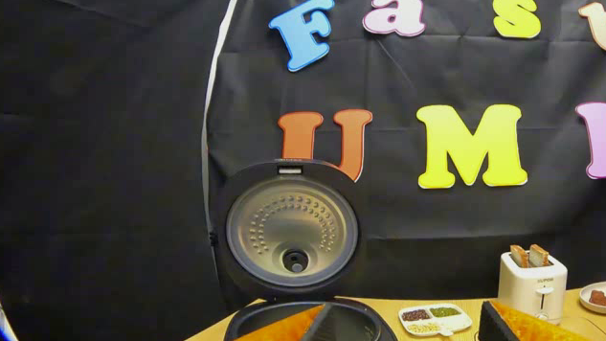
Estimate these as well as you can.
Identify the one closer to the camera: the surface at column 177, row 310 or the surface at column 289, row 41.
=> the surface at column 177, row 310
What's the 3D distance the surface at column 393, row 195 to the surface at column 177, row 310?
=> roughly 35.4 inches
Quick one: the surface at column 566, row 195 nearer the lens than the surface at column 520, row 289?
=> no
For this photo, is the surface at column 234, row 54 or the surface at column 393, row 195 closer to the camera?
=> the surface at column 393, row 195
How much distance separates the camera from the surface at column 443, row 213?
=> roughly 33.2 inches
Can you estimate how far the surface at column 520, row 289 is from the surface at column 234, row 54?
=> roughly 51.8 inches
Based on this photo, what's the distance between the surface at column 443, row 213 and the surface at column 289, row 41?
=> roughly 36.2 inches
